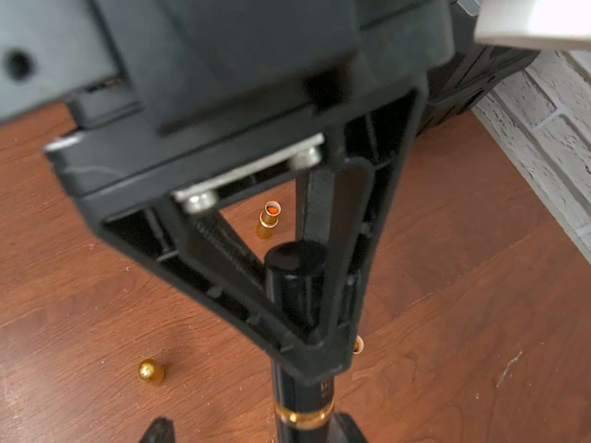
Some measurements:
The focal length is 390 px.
Which is closer: the point at (461, 439), the point at (502, 212)?

The point at (461, 439)

Camera-to-point at (19, 216) range? (Unit: cm)

37.6 centimeters

Range to the point at (60, 304)? (Unit: cm)

35.7 centimeters

For my depth test, please say which of the point at (462, 220) and the point at (0, 212) is the farther object.

The point at (462, 220)

